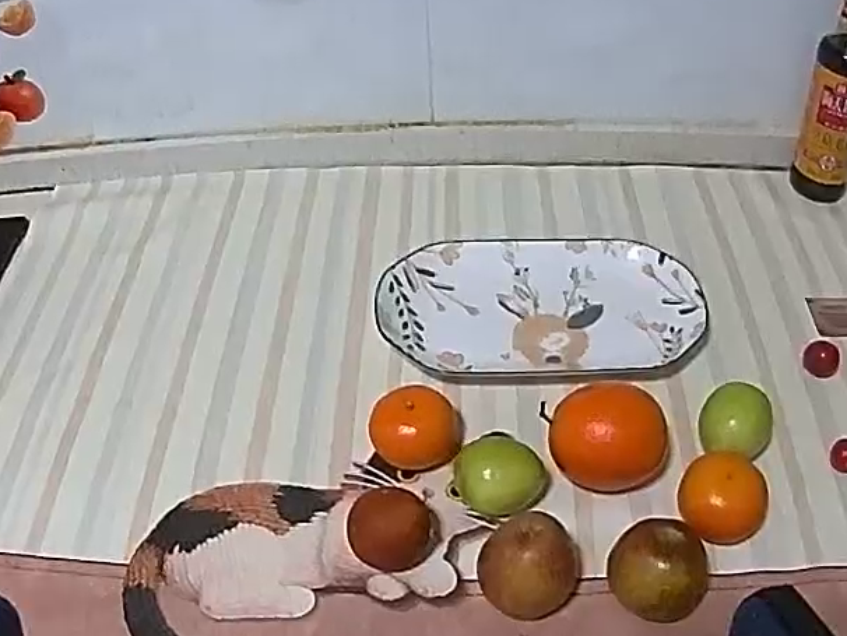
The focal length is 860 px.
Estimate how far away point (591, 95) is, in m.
0.823
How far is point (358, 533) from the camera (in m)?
0.542
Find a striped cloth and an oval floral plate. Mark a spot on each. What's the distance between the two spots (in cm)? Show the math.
Striped cloth: pixel (176, 334), depth ≈ 73.6 cm
Oval floral plate: pixel (480, 304), depth ≈ 72.4 cm
Gap across the image ≈ 26.3 cm
Depth gap = 73.6 − 72.4 = 1.2 cm
Straight-line distance = √(gap across the image² + depth gap²) = √(26.3² + 1.2²) = 26.3 cm
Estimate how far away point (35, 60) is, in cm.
81.7
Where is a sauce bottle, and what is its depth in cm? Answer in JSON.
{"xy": [844, 70], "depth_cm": 69.6}
